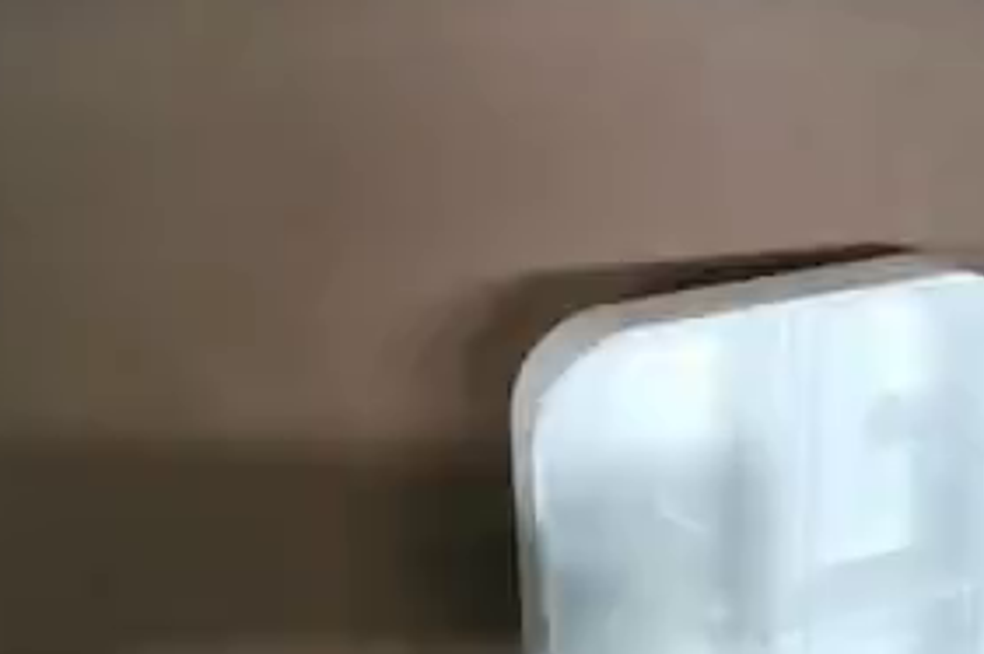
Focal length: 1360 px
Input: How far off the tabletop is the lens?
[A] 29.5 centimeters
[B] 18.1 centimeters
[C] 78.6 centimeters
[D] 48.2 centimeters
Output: [B]
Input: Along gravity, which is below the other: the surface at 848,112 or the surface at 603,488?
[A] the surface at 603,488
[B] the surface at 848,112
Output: [B]
